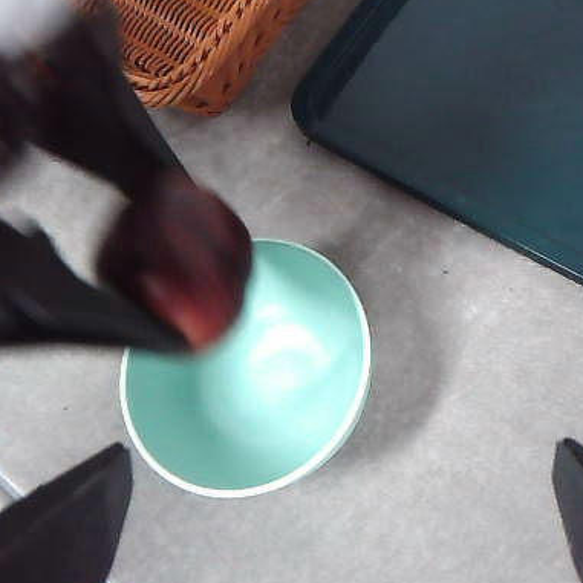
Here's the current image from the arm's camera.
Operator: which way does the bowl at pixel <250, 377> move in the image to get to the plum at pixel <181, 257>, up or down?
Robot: Up
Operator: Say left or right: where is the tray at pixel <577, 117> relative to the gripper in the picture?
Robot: Right
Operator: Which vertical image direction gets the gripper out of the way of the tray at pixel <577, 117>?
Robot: Down
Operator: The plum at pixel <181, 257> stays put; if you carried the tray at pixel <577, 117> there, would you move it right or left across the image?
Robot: Left
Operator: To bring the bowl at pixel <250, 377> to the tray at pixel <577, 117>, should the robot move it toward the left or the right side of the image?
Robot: Right
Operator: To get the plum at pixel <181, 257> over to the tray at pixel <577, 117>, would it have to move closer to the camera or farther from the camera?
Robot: Farther
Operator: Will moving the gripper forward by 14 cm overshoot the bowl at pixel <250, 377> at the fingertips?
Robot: No
